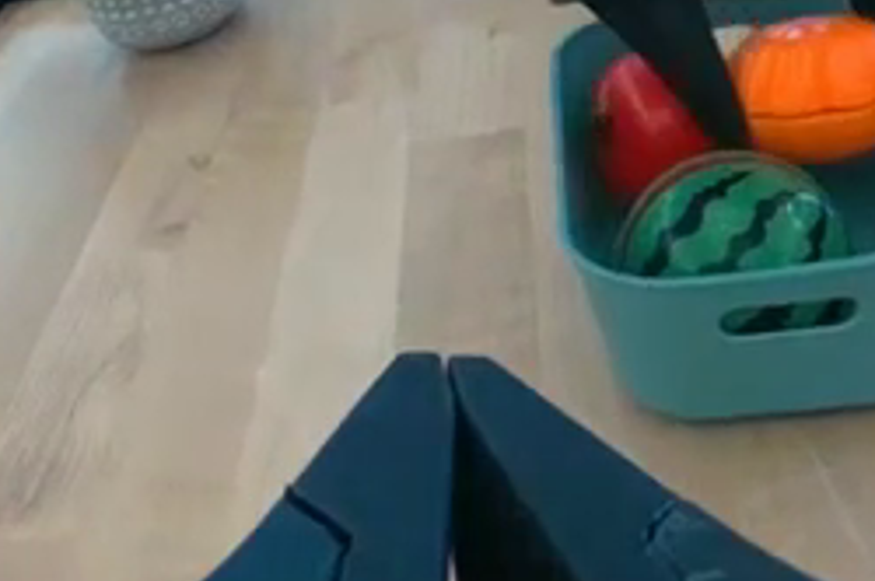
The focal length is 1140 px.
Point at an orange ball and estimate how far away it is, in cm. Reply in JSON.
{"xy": [817, 68], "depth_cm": 31.5}
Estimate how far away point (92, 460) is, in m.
0.367
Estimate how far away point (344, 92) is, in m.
0.531
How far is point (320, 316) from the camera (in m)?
0.397
